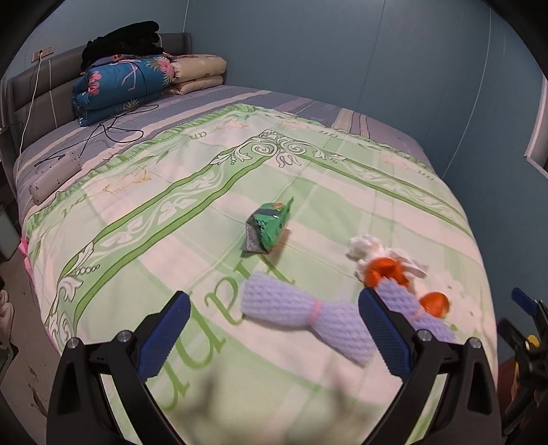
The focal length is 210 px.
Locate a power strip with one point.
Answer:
(57,180)

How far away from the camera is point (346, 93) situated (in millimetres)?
1289

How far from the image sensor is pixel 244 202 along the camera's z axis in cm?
35.0

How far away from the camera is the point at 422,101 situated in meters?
1.031

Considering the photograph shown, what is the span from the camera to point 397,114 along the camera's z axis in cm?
120.9

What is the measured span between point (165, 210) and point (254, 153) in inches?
10.35

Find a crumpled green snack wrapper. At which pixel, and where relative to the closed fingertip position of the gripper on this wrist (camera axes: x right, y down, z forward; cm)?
(269, 225), offset (-0.5, -4.3, 11.5)

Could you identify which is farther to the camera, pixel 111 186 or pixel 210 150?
pixel 210 150

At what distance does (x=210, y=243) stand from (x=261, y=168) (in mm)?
221

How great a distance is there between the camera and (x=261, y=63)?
1.367 m

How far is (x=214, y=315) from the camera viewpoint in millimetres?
202

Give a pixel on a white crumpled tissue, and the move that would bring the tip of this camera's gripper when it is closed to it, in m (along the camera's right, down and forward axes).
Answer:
[368, 248], offset (0.128, -0.014, 0.134)

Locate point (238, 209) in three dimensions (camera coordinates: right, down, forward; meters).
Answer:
(-0.058, -0.038, 0.336)

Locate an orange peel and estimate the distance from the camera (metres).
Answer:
(385, 270), 0.237 metres

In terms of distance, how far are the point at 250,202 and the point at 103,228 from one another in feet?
0.830

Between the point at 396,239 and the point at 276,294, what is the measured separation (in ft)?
0.855

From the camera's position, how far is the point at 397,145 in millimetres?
880

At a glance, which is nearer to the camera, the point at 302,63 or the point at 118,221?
the point at 118,221

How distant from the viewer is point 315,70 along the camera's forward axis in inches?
49.70

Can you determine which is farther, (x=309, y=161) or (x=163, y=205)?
(x=309, y=161)

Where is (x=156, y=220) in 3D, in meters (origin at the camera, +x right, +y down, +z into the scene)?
(-0.180, -0.018, 0.286)
